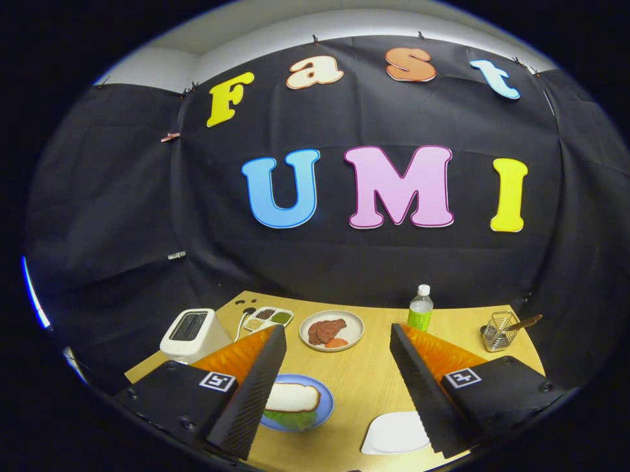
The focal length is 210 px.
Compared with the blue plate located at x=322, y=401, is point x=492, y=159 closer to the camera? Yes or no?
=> no
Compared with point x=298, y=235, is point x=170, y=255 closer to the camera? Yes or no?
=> no
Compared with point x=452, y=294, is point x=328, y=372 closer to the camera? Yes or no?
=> yes
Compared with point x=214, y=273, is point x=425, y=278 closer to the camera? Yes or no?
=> yes
